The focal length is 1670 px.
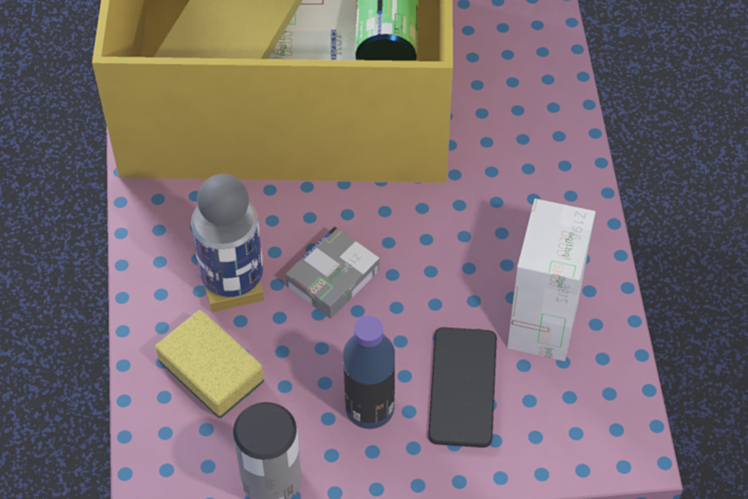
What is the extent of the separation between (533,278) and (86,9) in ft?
6.04

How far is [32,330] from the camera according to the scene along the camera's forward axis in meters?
2.97

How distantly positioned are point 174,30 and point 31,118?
1278 millimetres

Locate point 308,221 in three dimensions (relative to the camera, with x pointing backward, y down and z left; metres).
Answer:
(-2.004, -0.034, 0.078)

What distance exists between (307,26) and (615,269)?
0.49 metres

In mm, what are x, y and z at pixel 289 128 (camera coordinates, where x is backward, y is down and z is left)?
(-1948, -141, 99)

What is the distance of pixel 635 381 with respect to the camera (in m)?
1.88

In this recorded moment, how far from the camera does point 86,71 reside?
129.40 inches

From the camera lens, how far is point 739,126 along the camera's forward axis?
320.4 cm

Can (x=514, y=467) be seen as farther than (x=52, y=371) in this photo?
No

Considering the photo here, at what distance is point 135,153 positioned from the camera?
2.00m

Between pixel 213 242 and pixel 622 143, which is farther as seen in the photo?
pixel 622 143

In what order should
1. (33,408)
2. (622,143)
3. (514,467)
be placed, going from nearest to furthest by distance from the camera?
(514,467)
(33,408)
(622,143)

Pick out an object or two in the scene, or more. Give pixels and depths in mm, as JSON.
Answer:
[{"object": "box", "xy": [332, 272], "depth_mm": 1930}, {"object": "ball", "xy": [223, 199], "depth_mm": 1799}]

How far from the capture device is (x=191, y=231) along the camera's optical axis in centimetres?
199.6

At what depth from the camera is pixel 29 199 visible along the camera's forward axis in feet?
10.24

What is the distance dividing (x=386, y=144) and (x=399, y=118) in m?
0.05

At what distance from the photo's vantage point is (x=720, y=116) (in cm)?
321.8
